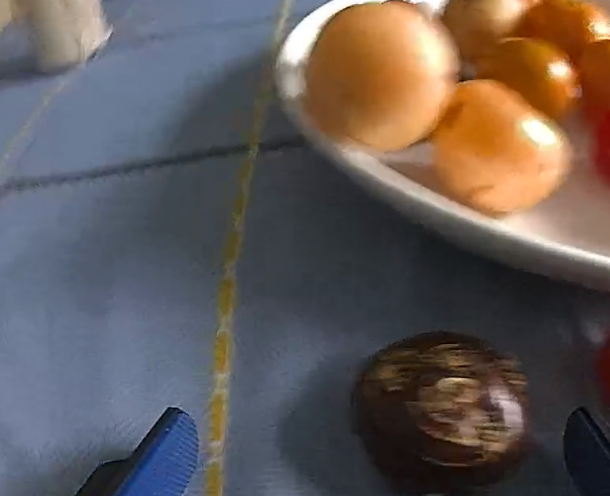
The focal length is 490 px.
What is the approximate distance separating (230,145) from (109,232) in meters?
0.066

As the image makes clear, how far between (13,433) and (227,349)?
81 mm

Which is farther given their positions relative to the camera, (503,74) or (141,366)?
(503,74)

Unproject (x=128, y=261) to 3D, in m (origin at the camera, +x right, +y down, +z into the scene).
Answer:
(-0.067, 0.004, 0.175)

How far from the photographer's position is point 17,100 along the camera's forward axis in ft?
0.990

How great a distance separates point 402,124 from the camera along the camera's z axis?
5.24 inches

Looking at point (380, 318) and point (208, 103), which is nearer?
point (380, 318)

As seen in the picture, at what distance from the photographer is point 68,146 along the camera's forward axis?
0.241 meters

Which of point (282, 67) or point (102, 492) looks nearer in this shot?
point (102, 492)

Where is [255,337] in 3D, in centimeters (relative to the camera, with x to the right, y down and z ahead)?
(-1.5, 2.7, 14.6)

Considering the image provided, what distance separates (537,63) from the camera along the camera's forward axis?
0.535 ft

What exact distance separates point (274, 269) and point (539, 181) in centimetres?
9.0

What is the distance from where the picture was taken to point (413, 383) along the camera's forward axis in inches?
4.10

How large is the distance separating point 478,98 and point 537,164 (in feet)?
0.087

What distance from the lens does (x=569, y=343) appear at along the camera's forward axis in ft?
0.420

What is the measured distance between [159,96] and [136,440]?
0.646 feet

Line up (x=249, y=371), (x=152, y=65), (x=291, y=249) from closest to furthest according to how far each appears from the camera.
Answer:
(x=249, y=371), (x=291, y=249), (x=152, y=65)

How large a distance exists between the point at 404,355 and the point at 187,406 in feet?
0.214

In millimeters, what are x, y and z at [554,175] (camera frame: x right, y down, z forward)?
(76, -23, 134)

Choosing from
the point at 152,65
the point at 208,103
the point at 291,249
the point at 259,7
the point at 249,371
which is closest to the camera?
the point at 249,371

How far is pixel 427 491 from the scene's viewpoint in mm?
99

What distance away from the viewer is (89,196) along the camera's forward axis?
0.206m

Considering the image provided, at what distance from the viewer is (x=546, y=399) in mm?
118
